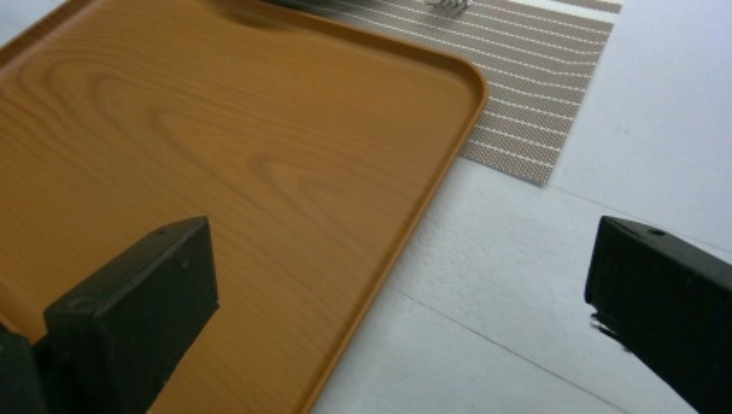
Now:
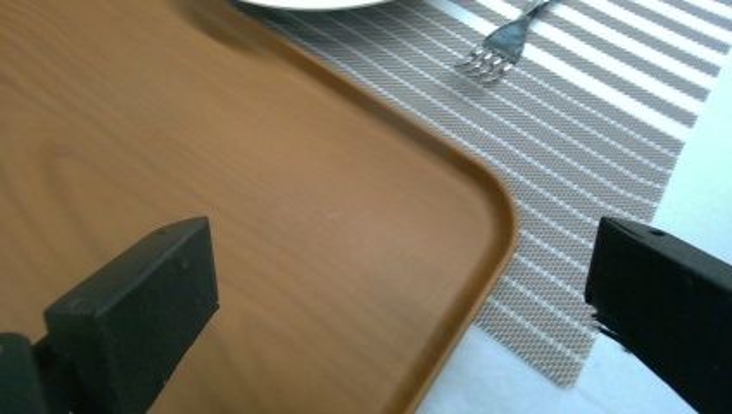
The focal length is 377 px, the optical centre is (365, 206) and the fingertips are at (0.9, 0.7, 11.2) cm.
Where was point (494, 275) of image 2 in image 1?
[469, 126]
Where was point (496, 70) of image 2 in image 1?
[461, 6]
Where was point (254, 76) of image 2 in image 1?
[285, 42]
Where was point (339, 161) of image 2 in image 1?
[354, 80]
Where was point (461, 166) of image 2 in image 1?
[443, 66]
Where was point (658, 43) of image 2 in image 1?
out of view
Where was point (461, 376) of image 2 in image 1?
[463, 192]
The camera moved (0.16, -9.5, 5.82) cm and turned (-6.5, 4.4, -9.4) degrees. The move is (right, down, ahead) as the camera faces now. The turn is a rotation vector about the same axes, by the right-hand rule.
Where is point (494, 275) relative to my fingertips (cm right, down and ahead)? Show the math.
Match in image 1: (469, 126)
Lens distortion: small
Corrected for the turn = (469, 126) rotated by (6.5, -4.4, 9.4) degrees = (456, 98)
Shift in y = 98 - 275 = -177 px
Pixels from centre = 98 - 206 = -108 px
Depth = (focal length * move down - pixels from centre * move ahead) / shift = (377 * (-9.5) - (-108) * 5.82) / (-177) = (-3581.5 - (-628.56)) / (-177) = -2952.94 / (-177) = 16.7 cm
Right of the camera = (x - centre x) * depth / focal length = (494 - 365) * 16.7 / 377 = 5.7 cm
Down from the camera = (y - centre y) * depth / focal length = (275 - 206) * 16.7 / 377 = 3.1 cm
From the fingertips = (right, down, depth) - fingertips = (5.7, 3.1, 16.7) - (0.9, 0.7, 11.2) = (4.8, 2.4, 5.5) cm
Is that point where the fingertips would close? no
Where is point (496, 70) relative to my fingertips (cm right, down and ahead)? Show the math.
Match in image 1: (461, 6)
Lens distortion: small
Corrected for the turn = (461, 6) rotated by (6.5, -4.4, 9.4) degrees = (472, -30)
Shift in y = -30 - 70 = -100 px
Pixels from centre = -30 - 206 = -236 px
Depth = (focal length * move down - pixels from centre * move ahead) / shift = (377 * (-9.5) - (-236) * 5.82) / (-100) = (-3581.5 - (-1373.52)) / (-100) = -2207.98 / (-100) = 22.1 cm
Right of the camera = (x - centre x) * depth / focal length = (496 - 365) * 22.1 / 377 = 7.7 cm
Down from the camera = (y - centre y) * depth / focal length = (70 - 206) * 22.1 / 377 = -8.0 cm
From the fingertips = (right, down, depth) - fingertips = (7.7, -8.0, 22.1) - (0.9, 0.7, 11.2) = (6.8, -8.7, 10.9) cm
Is that point where the fingertips would close? no
